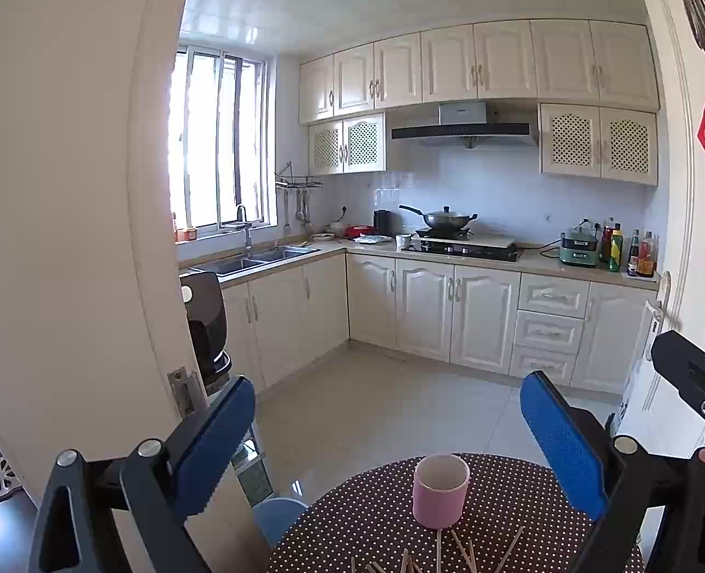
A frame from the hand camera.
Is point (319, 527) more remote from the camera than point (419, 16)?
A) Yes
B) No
B
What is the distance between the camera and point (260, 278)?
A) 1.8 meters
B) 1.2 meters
A
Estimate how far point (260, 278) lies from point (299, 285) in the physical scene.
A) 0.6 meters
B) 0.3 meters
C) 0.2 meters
B
